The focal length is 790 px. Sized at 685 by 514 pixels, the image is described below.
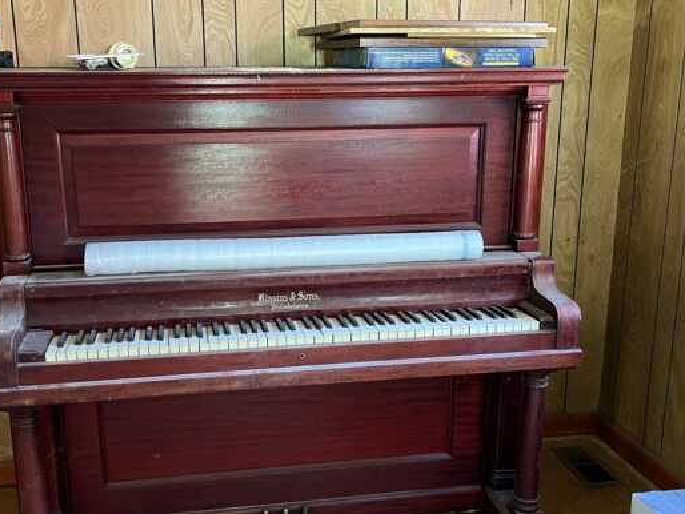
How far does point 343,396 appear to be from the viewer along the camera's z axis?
233cm

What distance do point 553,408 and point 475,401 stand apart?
720 millimetres

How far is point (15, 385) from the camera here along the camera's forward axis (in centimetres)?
178

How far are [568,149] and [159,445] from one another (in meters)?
1.68

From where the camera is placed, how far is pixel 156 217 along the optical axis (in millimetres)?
2089

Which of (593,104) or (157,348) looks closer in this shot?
(157,348)

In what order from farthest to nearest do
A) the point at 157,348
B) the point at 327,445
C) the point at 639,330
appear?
the point at 639,330 → the point at 327,445 → the point at 157,348

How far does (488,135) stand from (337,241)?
1.71ft

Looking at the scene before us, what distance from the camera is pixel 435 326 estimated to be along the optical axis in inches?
77.9

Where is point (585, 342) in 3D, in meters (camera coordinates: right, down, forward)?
(0.91, 0.32, 2.98)

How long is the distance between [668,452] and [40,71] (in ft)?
7.28

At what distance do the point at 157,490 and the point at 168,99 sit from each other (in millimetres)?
1118

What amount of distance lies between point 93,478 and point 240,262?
2.58 feet

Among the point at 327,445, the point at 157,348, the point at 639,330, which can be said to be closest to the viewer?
the point at 157,348

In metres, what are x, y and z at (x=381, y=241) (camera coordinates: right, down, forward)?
(0.10, -0.04, 2.12)

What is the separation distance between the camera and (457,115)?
218 cm

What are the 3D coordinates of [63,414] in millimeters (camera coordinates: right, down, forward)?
(-772, 437, 2145)

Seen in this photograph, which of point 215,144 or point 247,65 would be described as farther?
point 247,65

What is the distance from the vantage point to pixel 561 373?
2970 millimetres

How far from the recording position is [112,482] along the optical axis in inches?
88.4

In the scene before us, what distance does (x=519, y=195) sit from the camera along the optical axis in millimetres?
2223

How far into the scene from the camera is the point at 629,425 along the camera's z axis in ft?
9.33

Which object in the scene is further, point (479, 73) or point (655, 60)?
point (655, 60)
